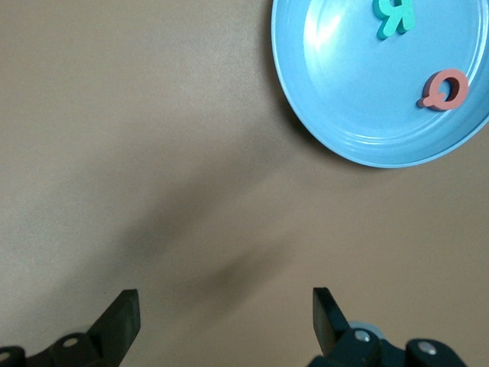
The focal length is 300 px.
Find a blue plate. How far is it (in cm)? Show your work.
Location: (352, 84)
Edge pixels: (380, 20), (380, 167)
Apparent size = 167 − 20 = 147 px
Actual size ≈ 11.2 cm
Distance = focal length × actual size ÷ apparent size = 300 × 11.2 ÷ 147 = 22.9 cm
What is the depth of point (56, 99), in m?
0.213
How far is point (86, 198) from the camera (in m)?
0.232
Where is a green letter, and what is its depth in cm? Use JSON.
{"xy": [398, 15], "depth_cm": 21.7}
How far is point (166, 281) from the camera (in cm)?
25.5
